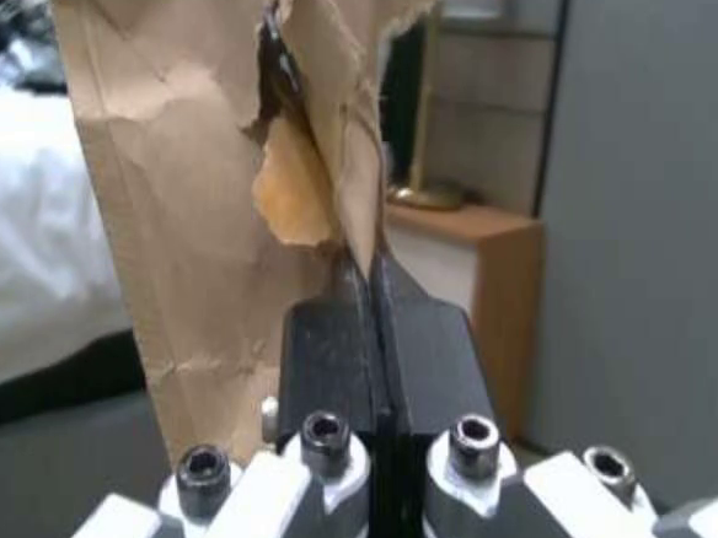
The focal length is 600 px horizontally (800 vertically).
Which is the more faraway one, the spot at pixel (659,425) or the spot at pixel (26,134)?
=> Looks like the spot at pixel (659,425).
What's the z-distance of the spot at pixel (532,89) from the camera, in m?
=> 1.53 m.
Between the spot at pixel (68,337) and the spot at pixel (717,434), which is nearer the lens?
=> Pretty sure it's the spot at pixel (68,337).
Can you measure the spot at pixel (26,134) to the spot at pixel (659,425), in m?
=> 1.45 m
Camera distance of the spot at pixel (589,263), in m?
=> About 1.52 m.
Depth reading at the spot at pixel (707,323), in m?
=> I'd say 1.39 m.
